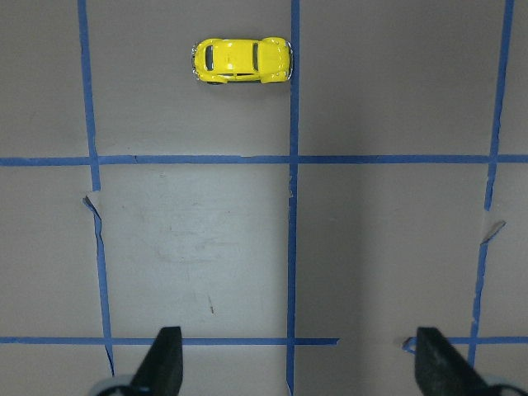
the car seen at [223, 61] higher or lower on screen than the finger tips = higher
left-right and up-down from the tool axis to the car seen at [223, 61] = left: 6cm / up: 18cm
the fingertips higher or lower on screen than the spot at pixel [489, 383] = higher
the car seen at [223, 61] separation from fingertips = 34cm
